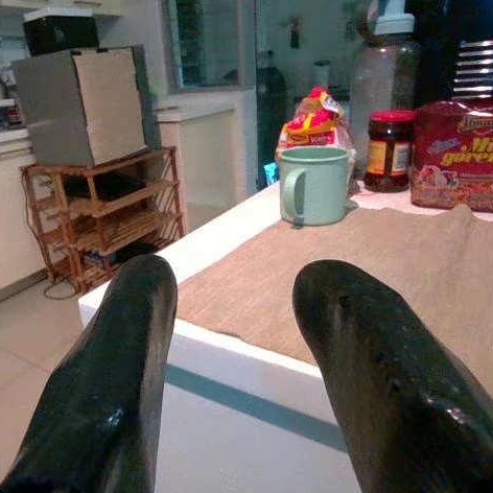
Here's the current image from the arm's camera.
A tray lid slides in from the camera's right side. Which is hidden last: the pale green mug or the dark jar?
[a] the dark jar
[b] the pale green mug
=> [b]
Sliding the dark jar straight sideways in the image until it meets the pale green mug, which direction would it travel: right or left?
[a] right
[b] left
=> [b]
